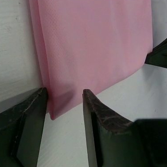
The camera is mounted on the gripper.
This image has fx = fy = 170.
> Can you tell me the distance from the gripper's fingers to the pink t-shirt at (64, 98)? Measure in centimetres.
0.9
